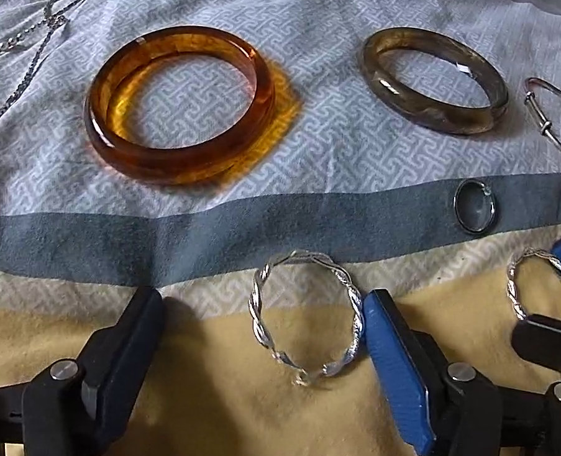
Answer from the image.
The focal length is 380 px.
depth of the spot at (292, 430)
[mm] Roughly is fine. Leave out the unit.
89
Give me the depth of the spot at (238, 148). [mm] Roughly is fine. Leave out the unit.
128
Looking at this photo, would you say the spot at (53, 273) is nearer to the camera than the spot at (194, 6)? Yes or no?
Yes.
The spot at (342, 83) and the spot at (7, 363): which is further from the camera?
spot at (342, 83)
Could you estimate how far the spot at (33, 327) is from the camera in mm? Roughly is fine. Leave out the unit.
96
